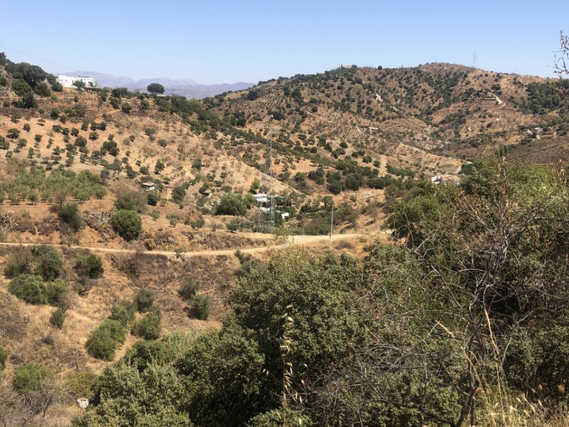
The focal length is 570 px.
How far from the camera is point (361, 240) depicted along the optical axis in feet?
122

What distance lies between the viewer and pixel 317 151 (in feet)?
219

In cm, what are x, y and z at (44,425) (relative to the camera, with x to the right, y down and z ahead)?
(-703, 620, 1563)

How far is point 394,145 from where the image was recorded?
2757 inches

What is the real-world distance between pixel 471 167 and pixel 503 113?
45598 millimetres

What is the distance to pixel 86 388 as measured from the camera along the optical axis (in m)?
20.4

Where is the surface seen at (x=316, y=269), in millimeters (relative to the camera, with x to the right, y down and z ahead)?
(715, 1299, 13005)

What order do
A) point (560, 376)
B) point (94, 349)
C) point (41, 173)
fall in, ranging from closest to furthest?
point (560, 376)
point (94, 349)
point (41, 173)

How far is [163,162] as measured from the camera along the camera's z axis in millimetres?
52845

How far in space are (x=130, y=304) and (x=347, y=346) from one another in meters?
21.2

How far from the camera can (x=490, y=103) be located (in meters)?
76.4

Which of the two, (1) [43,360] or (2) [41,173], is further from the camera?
(2) [41,173]

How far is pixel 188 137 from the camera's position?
59.4 metres

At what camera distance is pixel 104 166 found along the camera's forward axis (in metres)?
46.7

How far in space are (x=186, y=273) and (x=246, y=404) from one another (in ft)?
68.9

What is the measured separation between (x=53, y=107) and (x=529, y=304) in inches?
2279

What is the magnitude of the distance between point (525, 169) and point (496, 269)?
1540 cm

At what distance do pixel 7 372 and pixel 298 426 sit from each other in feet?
54.9

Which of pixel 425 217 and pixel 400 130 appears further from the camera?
pixel 400 130

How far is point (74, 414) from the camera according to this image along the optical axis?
18.4 m

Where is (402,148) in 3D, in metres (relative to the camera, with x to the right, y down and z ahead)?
(13.61, -7.39, 69.12)

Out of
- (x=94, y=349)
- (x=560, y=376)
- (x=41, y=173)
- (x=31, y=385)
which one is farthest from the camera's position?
(x=41, y=173)

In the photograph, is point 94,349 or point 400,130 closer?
point 94,349
